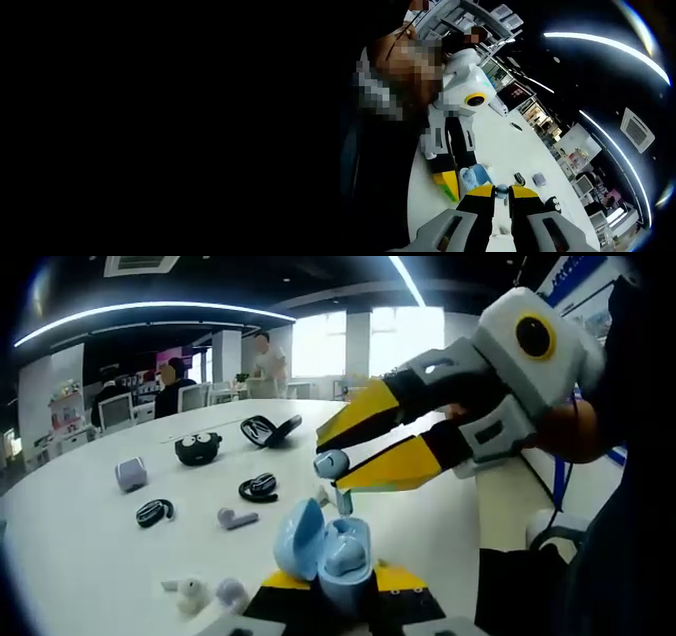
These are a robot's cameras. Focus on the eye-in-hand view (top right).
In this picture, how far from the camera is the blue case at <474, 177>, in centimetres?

13.4 centimetres

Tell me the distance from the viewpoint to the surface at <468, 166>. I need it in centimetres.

14.9 centimetres

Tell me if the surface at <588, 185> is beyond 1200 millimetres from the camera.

yes

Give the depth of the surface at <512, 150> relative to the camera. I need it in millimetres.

409 millimetres

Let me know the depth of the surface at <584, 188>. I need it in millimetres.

1754 millimetres

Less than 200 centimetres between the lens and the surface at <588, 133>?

no

